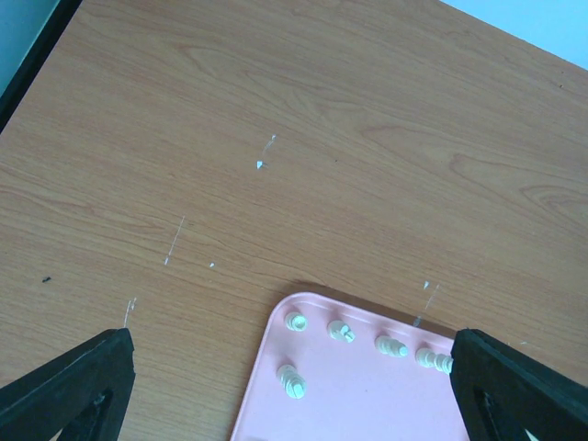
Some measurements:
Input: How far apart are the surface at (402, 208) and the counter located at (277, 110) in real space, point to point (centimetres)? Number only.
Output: 16.5
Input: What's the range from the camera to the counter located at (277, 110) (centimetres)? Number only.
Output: 36.9
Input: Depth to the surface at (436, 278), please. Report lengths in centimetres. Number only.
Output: 36.5
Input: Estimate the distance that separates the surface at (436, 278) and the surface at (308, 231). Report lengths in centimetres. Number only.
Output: 14.2
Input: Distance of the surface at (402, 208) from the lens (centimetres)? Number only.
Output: 37.4
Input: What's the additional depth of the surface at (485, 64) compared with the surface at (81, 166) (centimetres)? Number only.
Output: 10.9
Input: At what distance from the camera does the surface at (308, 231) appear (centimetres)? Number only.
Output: 35.0
